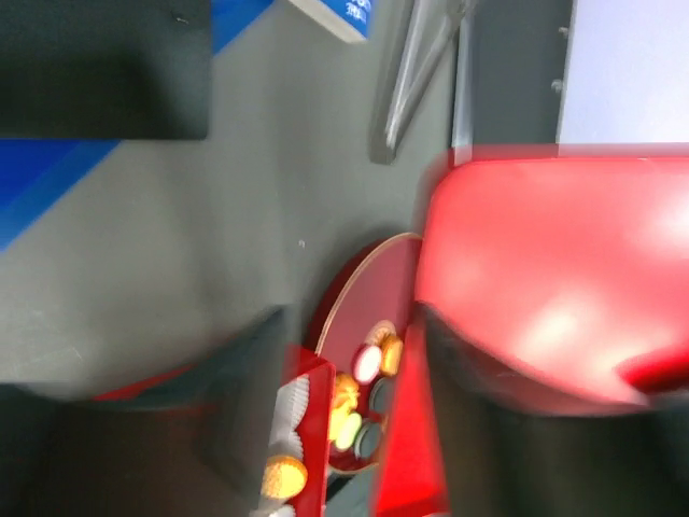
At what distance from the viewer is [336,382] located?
1.519 feet

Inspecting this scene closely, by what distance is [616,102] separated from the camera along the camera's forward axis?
68.0 cm

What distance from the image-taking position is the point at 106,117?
9.38 inches

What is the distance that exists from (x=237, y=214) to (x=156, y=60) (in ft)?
0.393

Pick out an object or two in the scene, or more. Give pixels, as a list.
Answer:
- lid [560, 259]

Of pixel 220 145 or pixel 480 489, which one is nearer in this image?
pixel 480 489

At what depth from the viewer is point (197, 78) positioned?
27.4 cm

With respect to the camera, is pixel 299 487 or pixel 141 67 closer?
pixel 141 67

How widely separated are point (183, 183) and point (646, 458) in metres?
0.298

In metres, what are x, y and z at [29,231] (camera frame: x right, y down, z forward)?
(-0.174, -0.015, 0.226)

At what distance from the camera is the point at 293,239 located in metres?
0.386

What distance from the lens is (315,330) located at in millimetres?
414

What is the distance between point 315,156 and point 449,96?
26.7 cm

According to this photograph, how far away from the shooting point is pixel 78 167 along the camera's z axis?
0.779 ft

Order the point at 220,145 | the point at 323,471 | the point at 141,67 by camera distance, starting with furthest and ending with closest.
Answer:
the point at 323,471, the point at 220,145, the point at 141,67

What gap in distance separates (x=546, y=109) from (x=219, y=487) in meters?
0.760

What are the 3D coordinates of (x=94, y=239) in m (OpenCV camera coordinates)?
(-0.155, -0.012, 0.253)

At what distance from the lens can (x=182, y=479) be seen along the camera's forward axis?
0.215 feet
